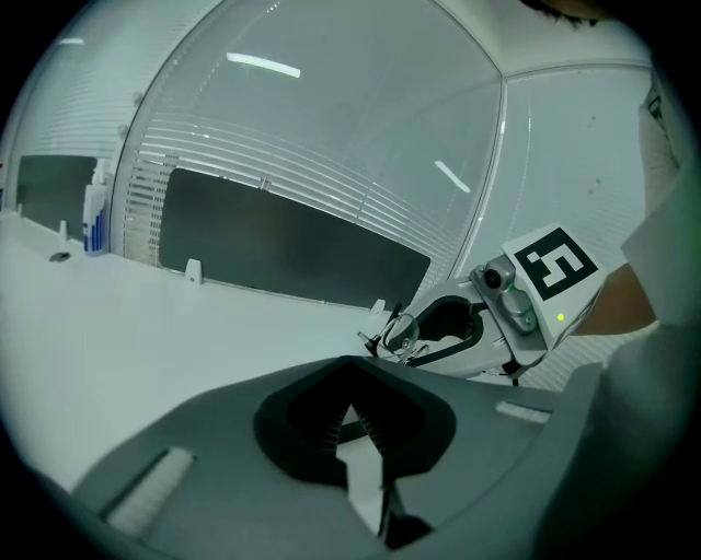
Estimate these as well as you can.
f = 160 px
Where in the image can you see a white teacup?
not in this picture
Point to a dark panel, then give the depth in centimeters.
(x=297, y=246), 39 cm
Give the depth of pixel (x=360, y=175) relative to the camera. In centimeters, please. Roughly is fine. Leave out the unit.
42
